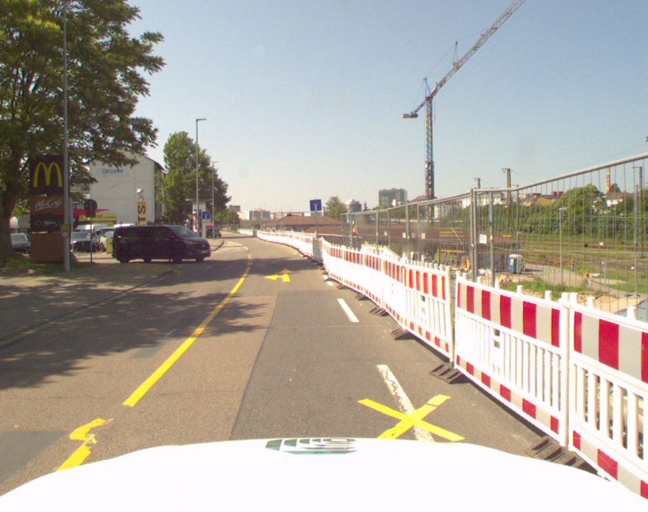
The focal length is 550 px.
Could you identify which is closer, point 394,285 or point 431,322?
point 431,322

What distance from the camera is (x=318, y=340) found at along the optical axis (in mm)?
7788

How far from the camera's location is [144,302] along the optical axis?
1272 cm

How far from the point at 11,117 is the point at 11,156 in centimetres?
180

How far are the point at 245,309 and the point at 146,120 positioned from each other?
16672 mm

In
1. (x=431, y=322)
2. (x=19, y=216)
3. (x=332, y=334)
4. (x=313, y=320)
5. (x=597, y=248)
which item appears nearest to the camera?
(x=597, y=248)

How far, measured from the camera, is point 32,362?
272 inches

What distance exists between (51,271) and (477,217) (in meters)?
17.8

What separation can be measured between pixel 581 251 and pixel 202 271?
1935 cm

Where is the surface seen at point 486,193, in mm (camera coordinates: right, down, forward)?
(1758, -688, 6098)

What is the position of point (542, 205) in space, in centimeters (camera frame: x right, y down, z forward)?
(184, -43, 476)

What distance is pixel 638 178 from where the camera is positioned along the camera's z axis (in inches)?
137

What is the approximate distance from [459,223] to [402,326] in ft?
5.62

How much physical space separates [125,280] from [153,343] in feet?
36.5

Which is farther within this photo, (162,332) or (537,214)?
(162,332)

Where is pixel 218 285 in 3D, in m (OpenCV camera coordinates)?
(-3.18, 0.84, 16.46)

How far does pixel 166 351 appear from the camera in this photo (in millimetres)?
7228

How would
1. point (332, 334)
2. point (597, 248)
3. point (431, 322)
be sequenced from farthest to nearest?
point (332, 334)
point (431, 322)
point (597, 248)

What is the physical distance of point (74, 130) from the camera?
22893 millimetres

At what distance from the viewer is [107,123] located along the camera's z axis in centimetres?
2230

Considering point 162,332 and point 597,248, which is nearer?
point 597,248

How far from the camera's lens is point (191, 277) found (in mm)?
19872

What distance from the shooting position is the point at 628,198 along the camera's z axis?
3.60 meters
